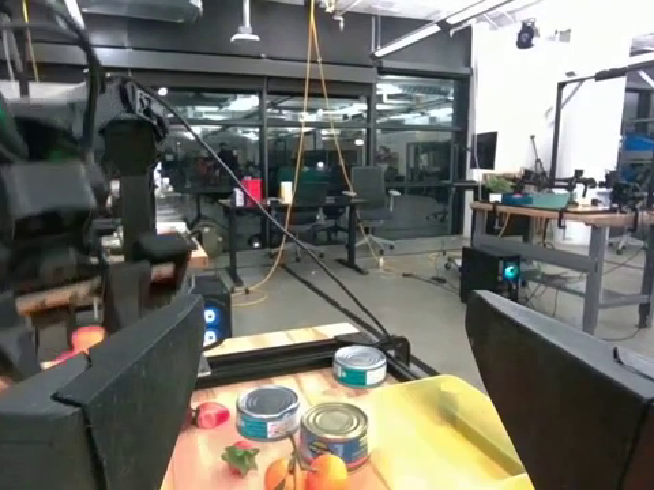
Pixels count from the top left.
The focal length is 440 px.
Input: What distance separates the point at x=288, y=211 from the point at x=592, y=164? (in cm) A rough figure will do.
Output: 308
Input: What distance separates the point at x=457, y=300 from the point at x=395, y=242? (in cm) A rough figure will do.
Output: 179
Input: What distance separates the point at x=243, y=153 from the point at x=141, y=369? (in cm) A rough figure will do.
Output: 504
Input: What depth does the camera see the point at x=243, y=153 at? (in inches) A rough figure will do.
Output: 194
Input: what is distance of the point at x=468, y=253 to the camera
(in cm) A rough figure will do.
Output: 368
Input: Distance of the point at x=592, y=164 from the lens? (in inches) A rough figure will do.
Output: 178
